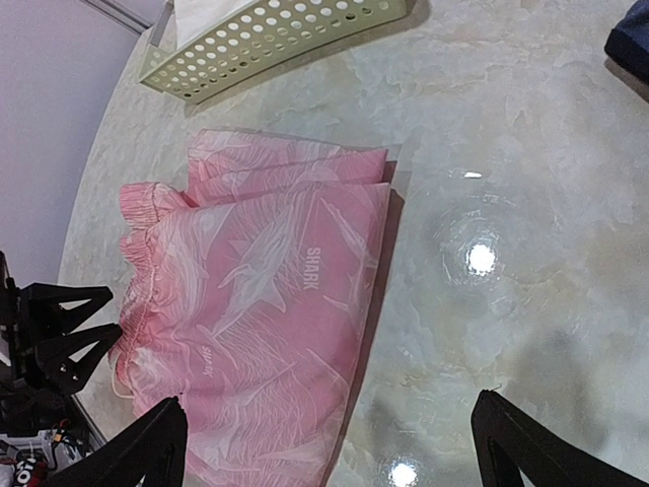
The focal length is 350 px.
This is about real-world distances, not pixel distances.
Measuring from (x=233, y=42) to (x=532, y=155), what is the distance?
263mm

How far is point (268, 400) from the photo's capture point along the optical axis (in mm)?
201

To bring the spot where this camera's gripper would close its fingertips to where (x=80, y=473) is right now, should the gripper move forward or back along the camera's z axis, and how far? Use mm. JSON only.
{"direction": "back", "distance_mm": 44}

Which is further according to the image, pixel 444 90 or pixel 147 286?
pixel 147 286

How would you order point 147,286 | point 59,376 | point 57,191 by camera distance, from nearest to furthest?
point 59,376
point 147,286
point 57,191

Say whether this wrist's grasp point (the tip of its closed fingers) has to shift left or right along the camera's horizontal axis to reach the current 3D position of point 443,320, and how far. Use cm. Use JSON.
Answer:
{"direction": "right", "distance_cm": 6.9}

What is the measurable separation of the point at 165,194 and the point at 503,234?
10.94 inches

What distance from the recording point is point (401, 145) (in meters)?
0.230

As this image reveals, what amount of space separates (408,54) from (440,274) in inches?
6.80

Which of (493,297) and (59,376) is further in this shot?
(59,376)

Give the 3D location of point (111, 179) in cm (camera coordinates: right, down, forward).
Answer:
(-34.0, -10.0, 47.0)

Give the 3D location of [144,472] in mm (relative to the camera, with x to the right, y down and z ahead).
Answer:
(-46, 58, 65)

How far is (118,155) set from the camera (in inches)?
18.60

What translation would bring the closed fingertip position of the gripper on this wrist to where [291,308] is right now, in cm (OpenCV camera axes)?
(-2.2, -1.3, 10.8)

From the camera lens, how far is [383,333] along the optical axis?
0.696 feet

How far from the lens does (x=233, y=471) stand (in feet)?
0.666

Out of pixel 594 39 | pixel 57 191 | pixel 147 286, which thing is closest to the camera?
pixel 594 39

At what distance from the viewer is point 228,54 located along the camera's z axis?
289mm

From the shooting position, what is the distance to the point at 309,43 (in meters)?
0.281

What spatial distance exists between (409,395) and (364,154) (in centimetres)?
15.5

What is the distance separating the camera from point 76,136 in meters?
0.562

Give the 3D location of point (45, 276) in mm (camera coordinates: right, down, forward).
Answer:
(-584, 71, 552)

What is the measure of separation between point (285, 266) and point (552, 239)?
0.520ft

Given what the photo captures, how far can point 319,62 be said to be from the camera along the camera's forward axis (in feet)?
0.938

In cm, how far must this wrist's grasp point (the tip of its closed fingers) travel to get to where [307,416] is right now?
11.4

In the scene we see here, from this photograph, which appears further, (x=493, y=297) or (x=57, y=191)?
(x=57, y=191)

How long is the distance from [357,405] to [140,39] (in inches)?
30.55
